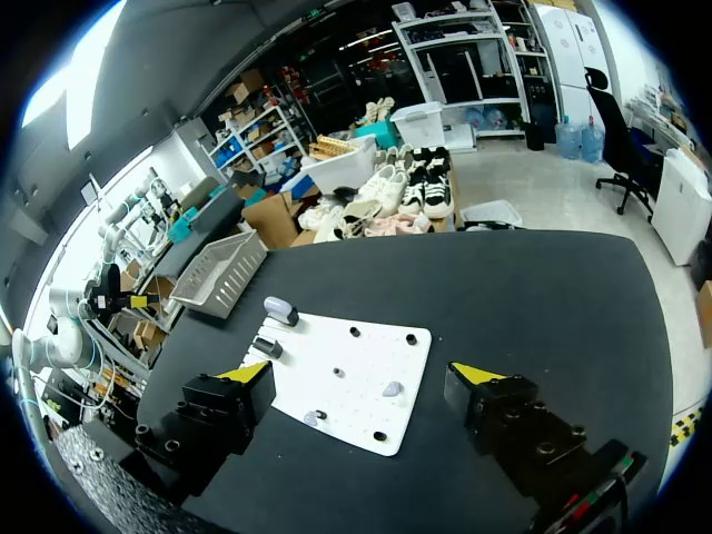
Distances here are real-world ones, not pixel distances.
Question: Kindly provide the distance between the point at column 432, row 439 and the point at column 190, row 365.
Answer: 54.9 centimetres

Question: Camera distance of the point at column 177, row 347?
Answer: 51.5 centimetres

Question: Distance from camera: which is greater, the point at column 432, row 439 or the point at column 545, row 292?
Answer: the point at column 545, row 292

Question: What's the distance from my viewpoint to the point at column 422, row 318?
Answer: 30.2 centimetres

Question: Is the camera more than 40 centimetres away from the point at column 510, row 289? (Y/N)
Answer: N

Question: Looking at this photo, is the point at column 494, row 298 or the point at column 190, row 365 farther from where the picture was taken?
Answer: the point at column 190, row 365

